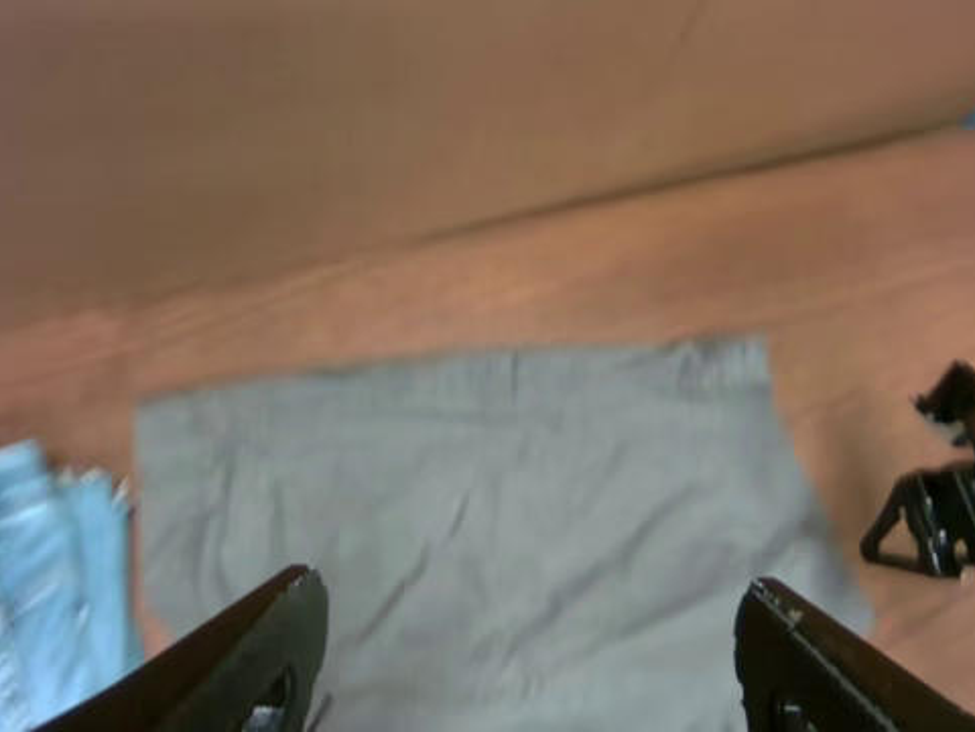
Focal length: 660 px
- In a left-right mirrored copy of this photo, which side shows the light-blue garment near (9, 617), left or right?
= right
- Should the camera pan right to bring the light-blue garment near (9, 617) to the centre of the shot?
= no
